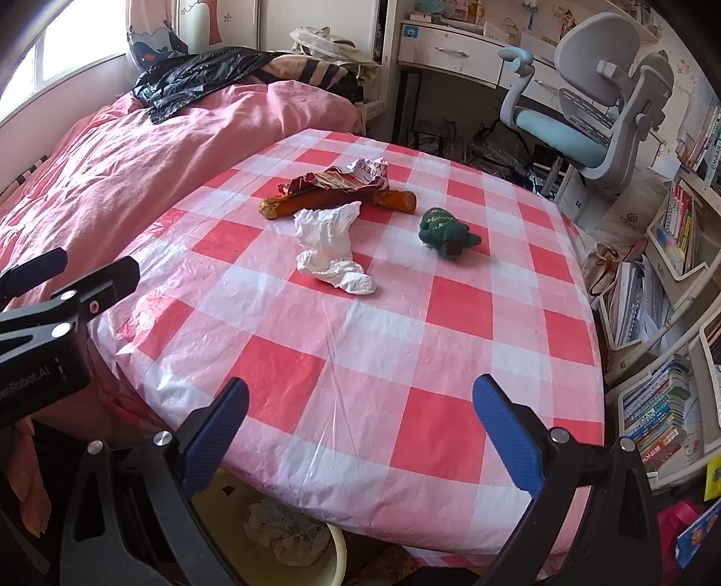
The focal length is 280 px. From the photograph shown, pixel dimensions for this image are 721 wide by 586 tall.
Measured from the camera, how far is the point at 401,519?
0.11 meters

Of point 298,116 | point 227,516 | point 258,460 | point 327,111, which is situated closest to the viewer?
point 258,460

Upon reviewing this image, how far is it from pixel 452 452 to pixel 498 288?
0.507 ft

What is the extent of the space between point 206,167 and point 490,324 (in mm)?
402

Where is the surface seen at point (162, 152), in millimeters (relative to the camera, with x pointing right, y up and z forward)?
(-288, 220, 282)

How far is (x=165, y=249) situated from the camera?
22.5 cm

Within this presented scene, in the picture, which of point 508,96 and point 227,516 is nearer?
point 227,516

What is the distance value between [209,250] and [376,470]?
0.23 m

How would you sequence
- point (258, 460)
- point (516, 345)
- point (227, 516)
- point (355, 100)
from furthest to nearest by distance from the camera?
1. point (355, 100)
2. point (227, 516)
3. point (516, 345)
4. point (258, 460)

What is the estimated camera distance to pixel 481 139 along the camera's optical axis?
1.19 m

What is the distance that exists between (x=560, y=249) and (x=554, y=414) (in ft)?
0.77

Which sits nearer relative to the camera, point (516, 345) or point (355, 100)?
point (516, 345)

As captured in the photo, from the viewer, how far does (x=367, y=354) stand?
0.18m

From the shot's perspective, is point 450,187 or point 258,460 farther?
point 450,187

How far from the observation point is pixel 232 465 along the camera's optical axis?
0.13m

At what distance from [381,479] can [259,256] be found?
19.7 cm

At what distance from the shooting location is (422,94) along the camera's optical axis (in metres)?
1.23

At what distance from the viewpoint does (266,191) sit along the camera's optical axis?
303mm

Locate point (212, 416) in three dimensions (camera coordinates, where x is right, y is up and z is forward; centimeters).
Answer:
(-4.9, -3.7, 7.6)

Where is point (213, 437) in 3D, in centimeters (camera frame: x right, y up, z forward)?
(-4.8, -4.3, 7.3)

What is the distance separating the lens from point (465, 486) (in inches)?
4.90

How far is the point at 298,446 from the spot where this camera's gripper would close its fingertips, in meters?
0.06

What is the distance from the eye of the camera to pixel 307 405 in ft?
0.50

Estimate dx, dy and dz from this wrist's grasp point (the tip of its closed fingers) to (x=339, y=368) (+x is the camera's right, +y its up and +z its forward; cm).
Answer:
(-1.4, -0.5, 4.2)

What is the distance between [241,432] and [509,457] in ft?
0.45

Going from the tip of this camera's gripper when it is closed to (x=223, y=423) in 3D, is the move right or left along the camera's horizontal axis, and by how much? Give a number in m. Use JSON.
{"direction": "left", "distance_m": 0.048}

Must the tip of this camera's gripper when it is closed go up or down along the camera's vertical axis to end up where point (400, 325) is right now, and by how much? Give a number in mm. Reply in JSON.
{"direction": "up", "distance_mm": 20}
